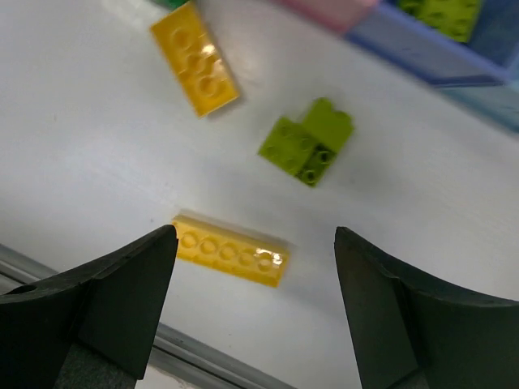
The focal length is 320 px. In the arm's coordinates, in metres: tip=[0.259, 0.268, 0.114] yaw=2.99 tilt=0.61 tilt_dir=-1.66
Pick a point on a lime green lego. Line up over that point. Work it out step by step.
Lime green lego: pixel (303, 149)
Spot straight below the gripper: (265, 184)
Error right in the image ≈ 0.027 m
Error up in the image ≈ 0.029 m
Image right, in the arm's axes = (cos(yaw), sin(yaw)) = (cos(2.99), sin(2.99)) = (-0.989, 0.151)
Image up, in the arm's axes = (-sin(yaw), cos(yaw)) = (-0.151, -0.989)
Move = error right × image right + error up × image up = 0.027 × (-0.989, 0.151) + 0.029 × (-0.151, -0.989) = (-0.031, -0.025) m
New position = tip + move = (0.259, 0.268) + (-0.031, -0.025) = (0.228, 0.243) m
Length of the move = √((-0.031)² + (-0.025)²) = 0.040 m
Lined up before the move (within 0.02 m)? 0.040 ≥ 0.02, so no
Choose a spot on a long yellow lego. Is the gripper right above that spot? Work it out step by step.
Long yellow lego: pixel (212, 246)
Spot straight below the gripper: (265, 184)
Error right in the image ≈ -0.041 m
Error up in the image ≈ -0.048 m
Image right, in the arm's axes = (cos(yaw), sin(yaw)) = (cos(2.99), sin(2.99)) = (-0.989, 0.151)
Image up, in the arm's axes = (-sin(yaw), cos(yaw)) = (-0.151, -0.989)
Move = error right × image right + error up × image up = -0.041 × (-0.989, 0.151) + (-0.048) × (-0.151, -0.989) = (0.048, 0.041) m
New position = tip + move = (0.259, 0.268) + (0.048, 0.041) = (0.307, 0.309) m
Length of the move = √(0.048² + 0.041²) = 0.063 m
Lined up (within 0.02 m)? 0.063 ≥ 0.02, so no
